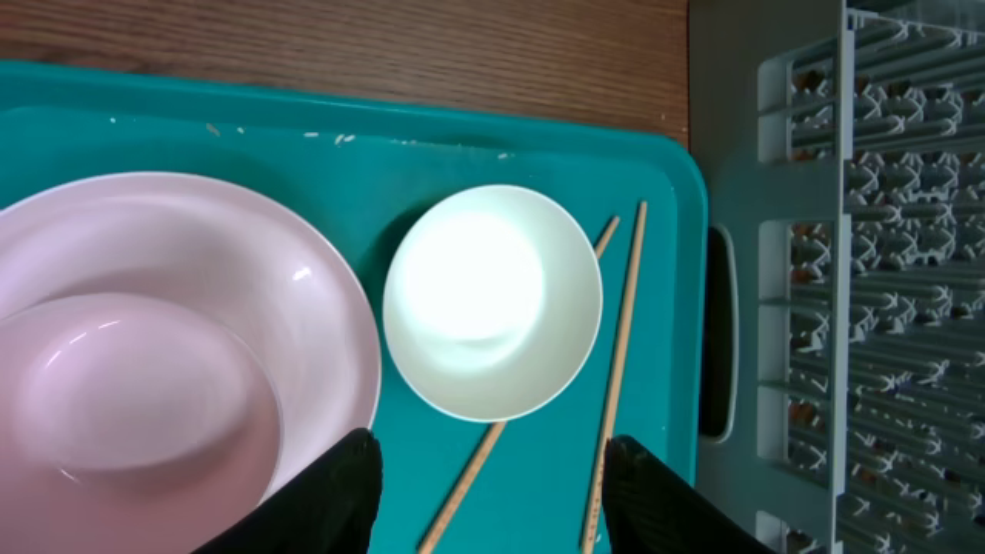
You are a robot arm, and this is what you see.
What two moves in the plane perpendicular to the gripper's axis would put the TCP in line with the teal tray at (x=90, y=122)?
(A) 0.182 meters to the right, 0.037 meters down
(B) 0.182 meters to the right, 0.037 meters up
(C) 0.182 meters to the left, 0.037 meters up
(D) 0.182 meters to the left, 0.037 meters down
(C) 0.182 meters to the left, 0.037 meters up
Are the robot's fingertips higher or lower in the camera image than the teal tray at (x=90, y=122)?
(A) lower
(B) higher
(A) lower
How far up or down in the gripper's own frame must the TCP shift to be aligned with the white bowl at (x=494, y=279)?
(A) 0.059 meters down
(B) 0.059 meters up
(A) 0.059 meters down
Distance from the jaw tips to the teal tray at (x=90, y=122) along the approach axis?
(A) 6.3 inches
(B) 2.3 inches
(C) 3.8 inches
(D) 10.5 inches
(A) 6.3 inches
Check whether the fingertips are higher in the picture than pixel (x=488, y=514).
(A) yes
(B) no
(A) yes
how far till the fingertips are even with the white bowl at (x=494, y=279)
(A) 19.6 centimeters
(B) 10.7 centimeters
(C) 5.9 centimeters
(A) 19.6 centimeters
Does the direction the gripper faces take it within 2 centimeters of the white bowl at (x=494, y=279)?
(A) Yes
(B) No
(B) No
